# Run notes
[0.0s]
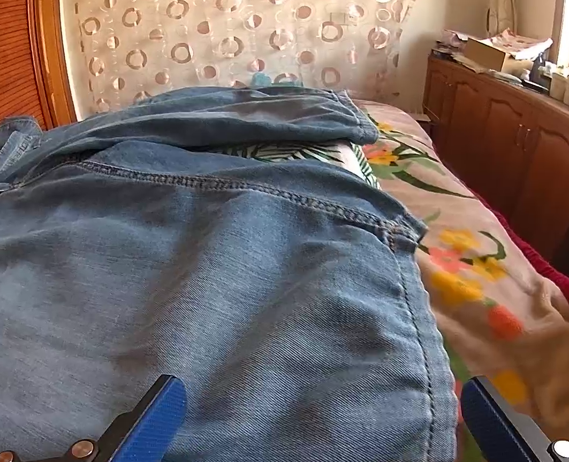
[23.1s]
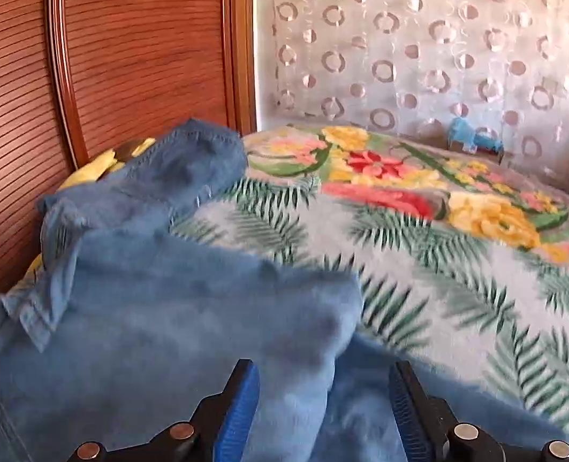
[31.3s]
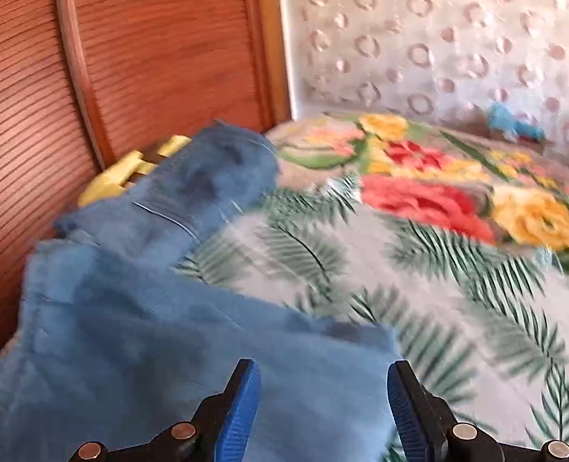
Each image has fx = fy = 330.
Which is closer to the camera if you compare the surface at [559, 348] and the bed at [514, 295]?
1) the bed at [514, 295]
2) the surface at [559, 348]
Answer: 2) the surface at [559, 348]
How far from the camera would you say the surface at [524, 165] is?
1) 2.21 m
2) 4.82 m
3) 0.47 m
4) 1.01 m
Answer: 4) 1.01 m
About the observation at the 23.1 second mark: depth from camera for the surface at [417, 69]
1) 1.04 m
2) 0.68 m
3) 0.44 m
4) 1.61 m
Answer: 4) 1.61 m
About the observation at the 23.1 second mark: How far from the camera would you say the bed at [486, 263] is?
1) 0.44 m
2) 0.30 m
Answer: 2) 0.30 m
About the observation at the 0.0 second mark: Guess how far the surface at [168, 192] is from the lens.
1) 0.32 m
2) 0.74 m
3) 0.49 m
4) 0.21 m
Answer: 4) 0.21 m
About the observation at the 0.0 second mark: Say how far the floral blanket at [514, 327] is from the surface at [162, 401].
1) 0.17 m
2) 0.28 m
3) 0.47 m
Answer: 3) 0.47 m
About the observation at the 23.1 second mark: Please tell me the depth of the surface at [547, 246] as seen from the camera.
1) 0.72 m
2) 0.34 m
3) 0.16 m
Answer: 1) 0.72 m
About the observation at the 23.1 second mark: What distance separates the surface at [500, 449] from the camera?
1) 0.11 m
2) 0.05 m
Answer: 2) 0.05 m
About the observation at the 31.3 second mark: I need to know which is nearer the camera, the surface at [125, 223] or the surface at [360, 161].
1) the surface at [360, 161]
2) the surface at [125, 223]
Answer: 2) the surface at [125, 223]
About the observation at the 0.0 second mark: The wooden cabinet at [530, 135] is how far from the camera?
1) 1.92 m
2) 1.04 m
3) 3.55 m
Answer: 2) 1.04 m
